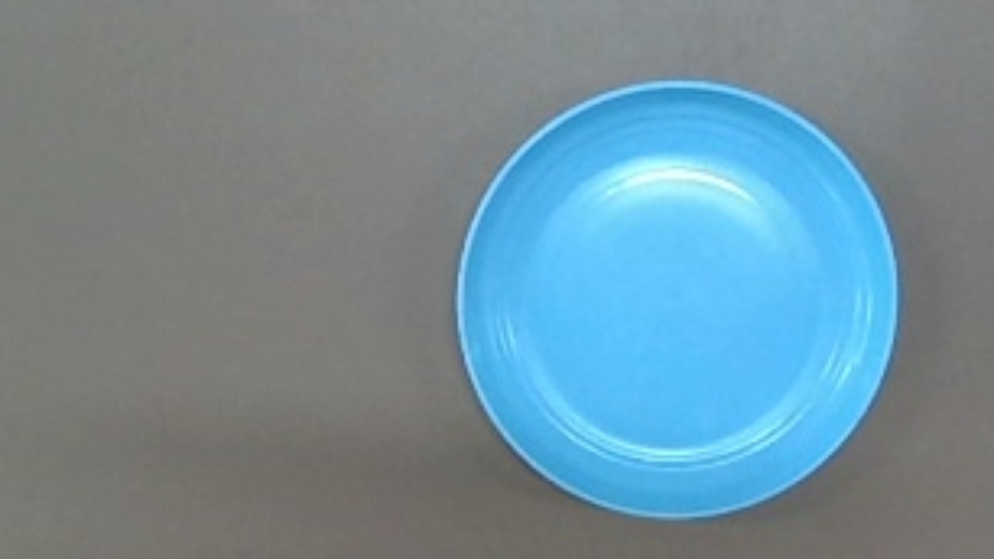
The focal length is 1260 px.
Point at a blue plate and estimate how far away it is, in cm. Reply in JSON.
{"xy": [680, 284], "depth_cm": 58.1}
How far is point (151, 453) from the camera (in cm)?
60.4
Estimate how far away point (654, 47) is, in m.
0.569
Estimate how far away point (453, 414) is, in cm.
59.9
